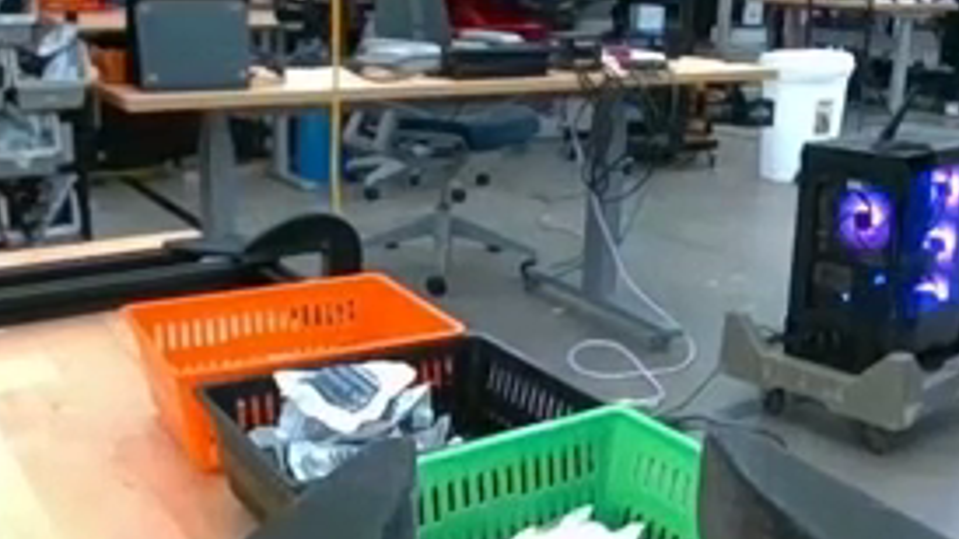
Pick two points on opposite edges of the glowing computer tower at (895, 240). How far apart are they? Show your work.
True span ≈ 42.9 cm
Opposite edges: (885, 355), (905, 143)
Apparent span = √((905 - 885)² + (355 - 143)²) = 213 px
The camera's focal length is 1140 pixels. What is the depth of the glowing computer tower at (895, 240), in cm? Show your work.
Depth = focal length · true span / apparent span = 1140 · 42.9 / 213 = 229.6 cm
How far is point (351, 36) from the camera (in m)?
3.046
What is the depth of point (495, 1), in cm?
393.1
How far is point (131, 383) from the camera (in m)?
0.644
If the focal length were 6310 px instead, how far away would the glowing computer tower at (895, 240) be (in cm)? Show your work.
Depth = focal length · true span / apparent span = 6310 · 42.9 / 213 = 1270.9 cm
